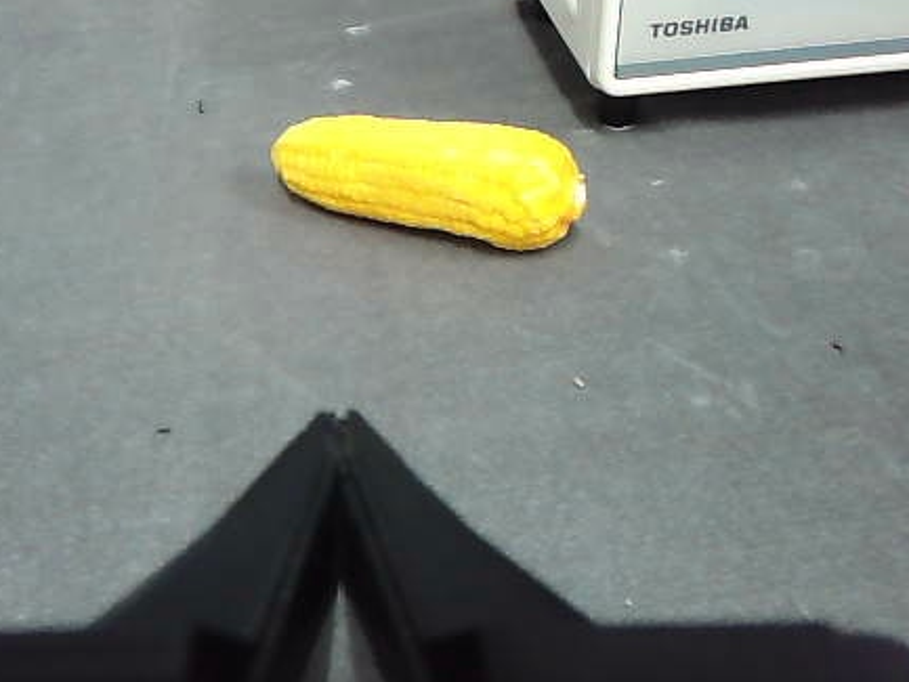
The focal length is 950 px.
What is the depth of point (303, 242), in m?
0.383
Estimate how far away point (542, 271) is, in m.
0.353
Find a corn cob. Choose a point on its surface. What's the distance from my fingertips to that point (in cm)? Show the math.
Where the fingertips would meet: at (344, 480), depth ≈ 12.3 cm
Corn cob: at (500, 185), depth ≈ 34.4 cm
Forward = object depth - fingertip depth = 34.4 - 12.3 = 22.1 cm
Right of the fingertips ≈ 5.8 cm
Down from the fingertips ≈ -5.3 cm
Distance = sqrt(forward^2 + right^2 + down^2) = sqrt(22.1^2 + 5.8^2 + (-5.3)^2) = 23.5 cm
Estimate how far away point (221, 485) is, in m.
0.279
